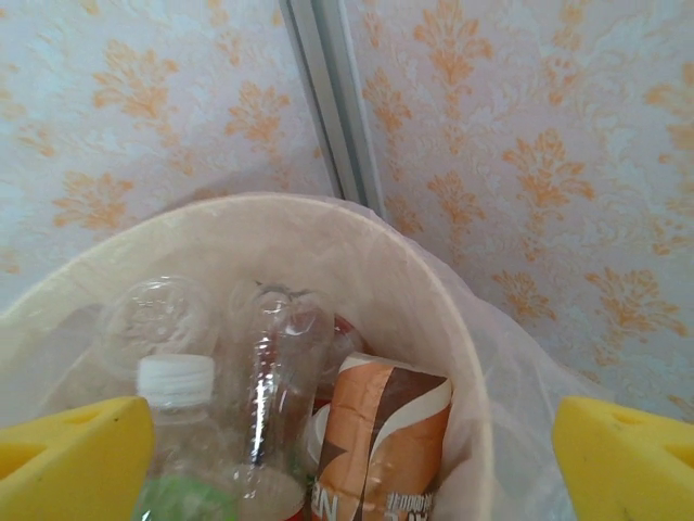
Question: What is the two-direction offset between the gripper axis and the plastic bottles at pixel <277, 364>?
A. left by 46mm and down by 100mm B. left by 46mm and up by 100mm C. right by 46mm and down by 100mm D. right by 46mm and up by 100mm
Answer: A. left by 46mm and down by 100mm

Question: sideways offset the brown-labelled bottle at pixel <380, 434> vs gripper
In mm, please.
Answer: Right by 13mm.

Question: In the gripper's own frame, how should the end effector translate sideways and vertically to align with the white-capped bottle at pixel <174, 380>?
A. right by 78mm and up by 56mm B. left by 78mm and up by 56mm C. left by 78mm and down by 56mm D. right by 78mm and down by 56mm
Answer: C. left by 78mm and down by 56mm

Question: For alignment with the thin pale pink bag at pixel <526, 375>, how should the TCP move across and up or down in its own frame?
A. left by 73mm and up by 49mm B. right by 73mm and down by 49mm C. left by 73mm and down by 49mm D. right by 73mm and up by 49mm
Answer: B. right by 73mm and down by 49mm

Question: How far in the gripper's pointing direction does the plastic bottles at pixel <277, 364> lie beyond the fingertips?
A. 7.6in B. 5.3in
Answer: B. 5.3in

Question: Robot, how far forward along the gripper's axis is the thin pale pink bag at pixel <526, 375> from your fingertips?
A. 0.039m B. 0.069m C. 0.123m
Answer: B. 0.069m

